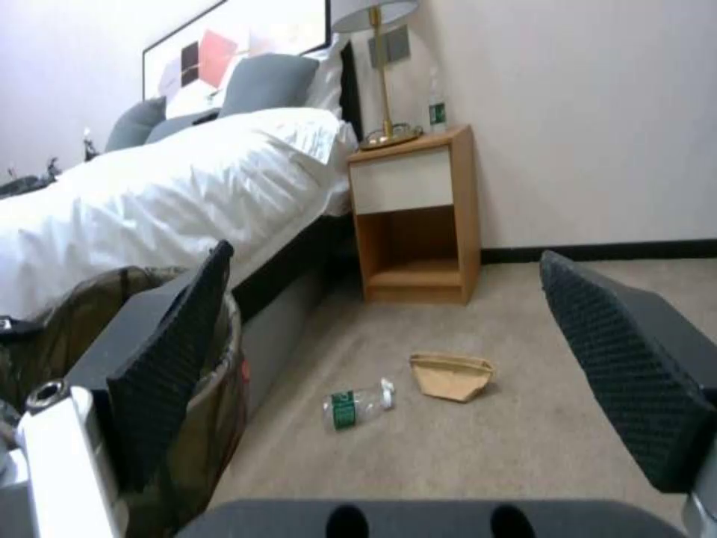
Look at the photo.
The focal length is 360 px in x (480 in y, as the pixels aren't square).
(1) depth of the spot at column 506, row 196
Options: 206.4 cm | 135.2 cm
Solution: 135.2 cm
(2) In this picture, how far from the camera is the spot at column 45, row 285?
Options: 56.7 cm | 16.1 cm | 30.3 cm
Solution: 56.7 cm
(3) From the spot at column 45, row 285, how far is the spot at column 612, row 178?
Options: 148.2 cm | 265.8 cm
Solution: 148.2 cm
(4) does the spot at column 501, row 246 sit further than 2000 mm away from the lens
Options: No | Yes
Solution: No
